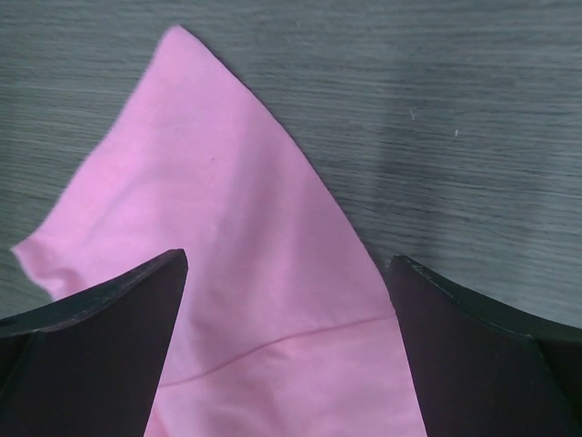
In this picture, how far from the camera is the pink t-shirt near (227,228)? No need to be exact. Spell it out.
twenty centimetres
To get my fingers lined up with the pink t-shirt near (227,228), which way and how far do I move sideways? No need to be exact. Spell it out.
three centimetres to the left
